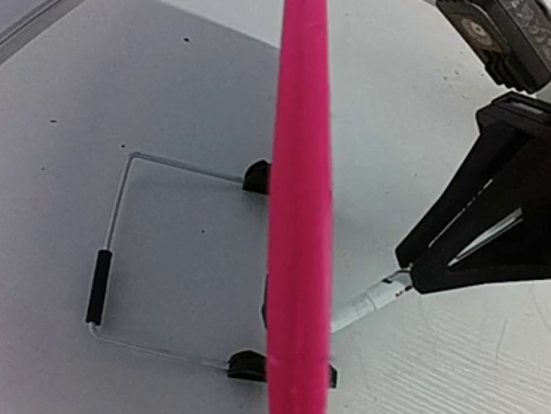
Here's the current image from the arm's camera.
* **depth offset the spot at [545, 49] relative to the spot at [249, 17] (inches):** -15.2
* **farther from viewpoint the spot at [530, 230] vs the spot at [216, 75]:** spot at [216, 75]
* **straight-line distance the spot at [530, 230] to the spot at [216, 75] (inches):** 14.2
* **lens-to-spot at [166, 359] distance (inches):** 13.2
